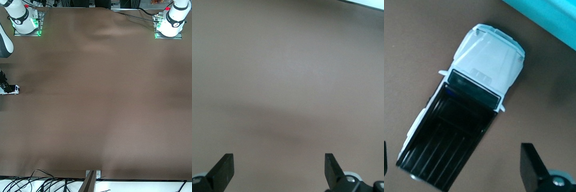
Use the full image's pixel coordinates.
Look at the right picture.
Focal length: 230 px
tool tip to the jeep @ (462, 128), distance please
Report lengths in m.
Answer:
0.017 m.
